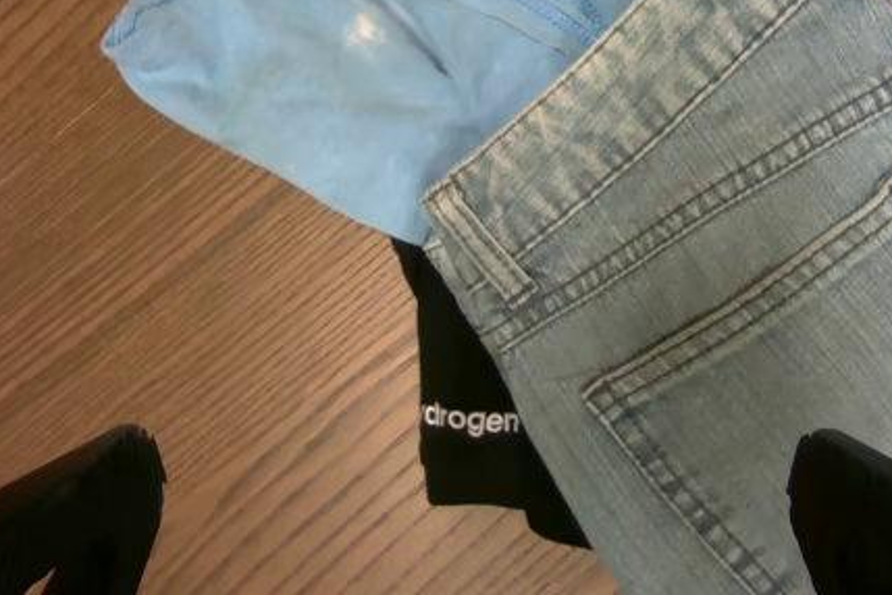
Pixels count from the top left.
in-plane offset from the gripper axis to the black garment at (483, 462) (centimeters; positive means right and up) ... (0.3, -12.2)
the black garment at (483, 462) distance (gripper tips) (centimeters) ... 17.5
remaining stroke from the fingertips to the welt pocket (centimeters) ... 11.2
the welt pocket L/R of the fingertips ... right
